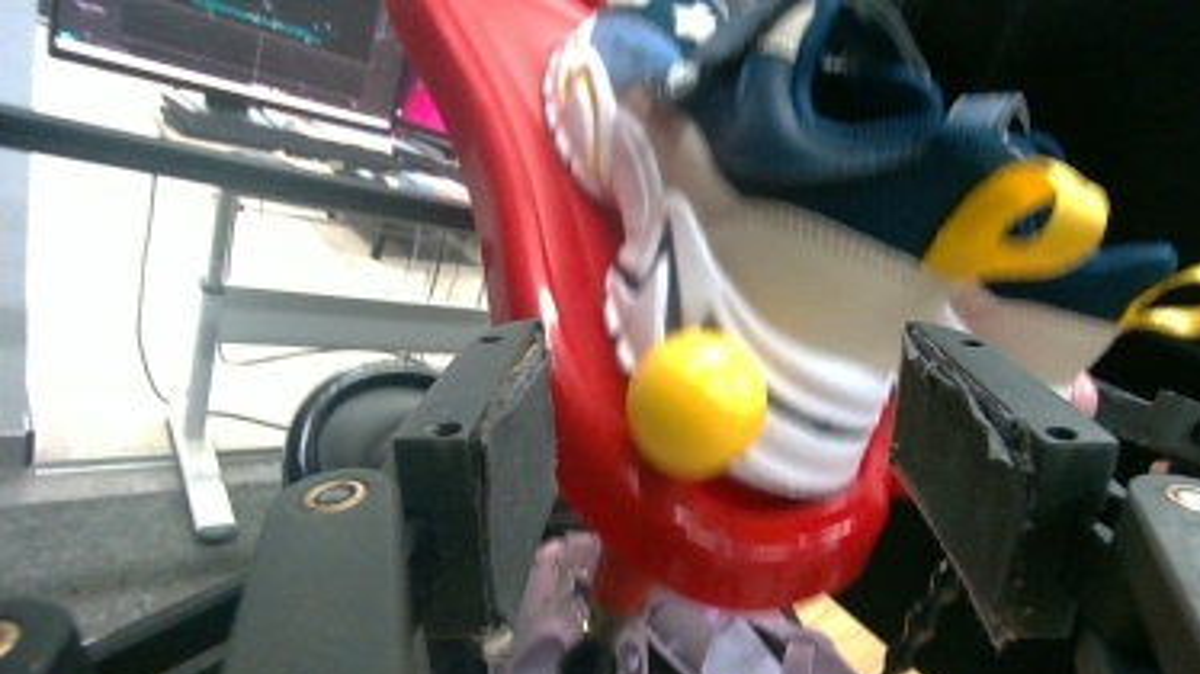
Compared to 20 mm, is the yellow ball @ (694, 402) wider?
yes

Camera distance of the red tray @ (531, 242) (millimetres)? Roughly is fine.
193

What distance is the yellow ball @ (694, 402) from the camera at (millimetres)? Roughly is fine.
148

